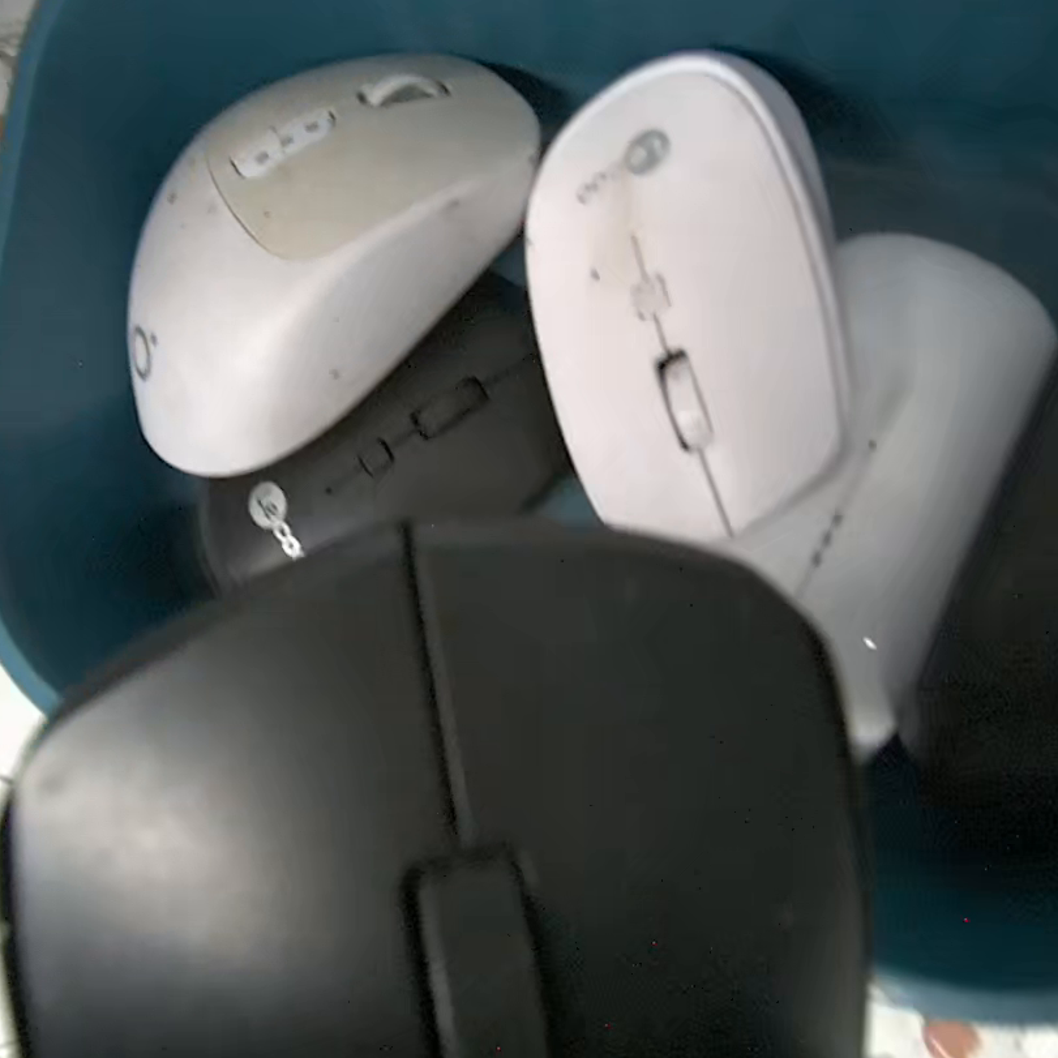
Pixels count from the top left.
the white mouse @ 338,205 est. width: 6.1 centimeters
